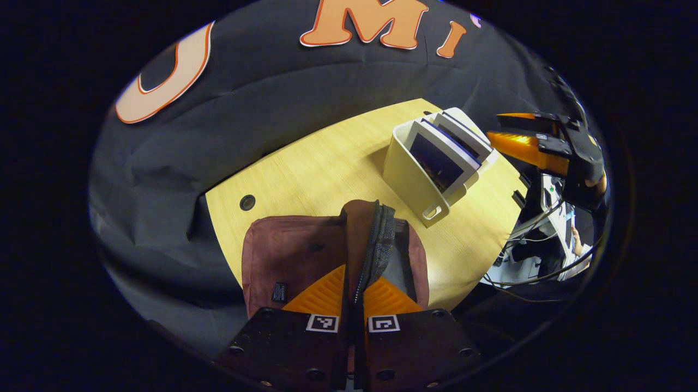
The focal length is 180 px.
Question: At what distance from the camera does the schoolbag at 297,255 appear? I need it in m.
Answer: 0.358

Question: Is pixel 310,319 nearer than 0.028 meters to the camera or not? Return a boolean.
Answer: false

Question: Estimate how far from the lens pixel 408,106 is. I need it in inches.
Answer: 29.1

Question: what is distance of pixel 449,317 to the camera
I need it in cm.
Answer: 5.8

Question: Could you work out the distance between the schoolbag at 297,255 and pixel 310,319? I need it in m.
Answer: 0.318

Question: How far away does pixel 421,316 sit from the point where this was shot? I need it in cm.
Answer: 6.4

